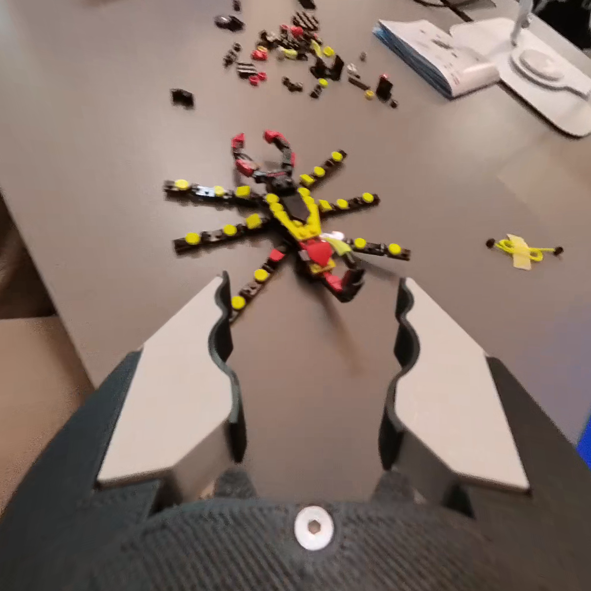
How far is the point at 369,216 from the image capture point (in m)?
0.256

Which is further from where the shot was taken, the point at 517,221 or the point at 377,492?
the point at 517,221

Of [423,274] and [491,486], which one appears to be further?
[423,274]

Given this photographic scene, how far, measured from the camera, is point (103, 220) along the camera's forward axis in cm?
21.7

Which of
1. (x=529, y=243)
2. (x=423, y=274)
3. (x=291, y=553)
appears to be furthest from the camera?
(x=529, y=243)

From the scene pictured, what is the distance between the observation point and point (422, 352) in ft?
0.287

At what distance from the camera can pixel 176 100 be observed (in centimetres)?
27.8

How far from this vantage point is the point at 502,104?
0.372 m

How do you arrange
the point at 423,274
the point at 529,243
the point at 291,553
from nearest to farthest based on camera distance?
the point at 291,553 < the point at 423,274 < the point at 529,243

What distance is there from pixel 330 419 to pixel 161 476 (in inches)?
5.21

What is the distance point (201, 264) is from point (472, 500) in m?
0.191

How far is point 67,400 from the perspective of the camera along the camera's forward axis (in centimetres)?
17.7

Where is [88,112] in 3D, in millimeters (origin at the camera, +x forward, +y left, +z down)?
(257, 153, -135)

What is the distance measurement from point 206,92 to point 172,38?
0.079m

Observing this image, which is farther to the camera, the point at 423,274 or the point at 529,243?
the point at 529,243

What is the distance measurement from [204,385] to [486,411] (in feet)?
0.217

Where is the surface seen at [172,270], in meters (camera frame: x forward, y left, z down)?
(0.208, 0.076, -0.015)

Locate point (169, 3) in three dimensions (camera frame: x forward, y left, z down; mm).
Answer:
(342, 124, -291)

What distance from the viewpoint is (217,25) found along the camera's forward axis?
338 mm

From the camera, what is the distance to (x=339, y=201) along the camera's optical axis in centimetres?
24.7

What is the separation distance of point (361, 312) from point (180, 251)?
12.5 cm

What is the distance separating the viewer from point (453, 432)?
0.215 feet

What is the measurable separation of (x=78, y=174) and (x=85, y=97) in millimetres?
79
